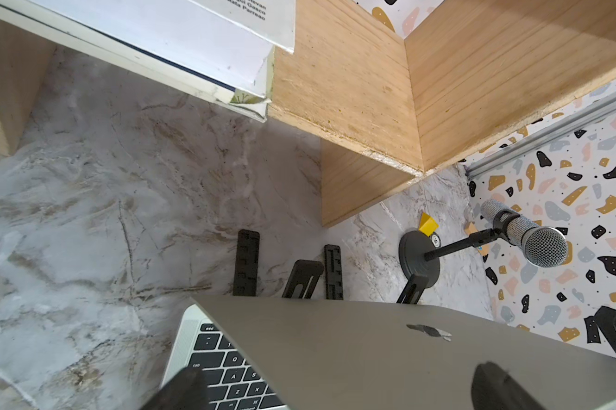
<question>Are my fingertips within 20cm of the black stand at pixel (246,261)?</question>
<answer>No.</answer>
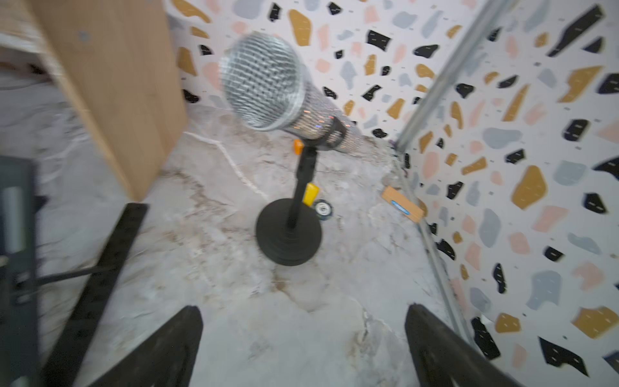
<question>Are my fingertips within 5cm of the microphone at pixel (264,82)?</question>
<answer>No.</answer>
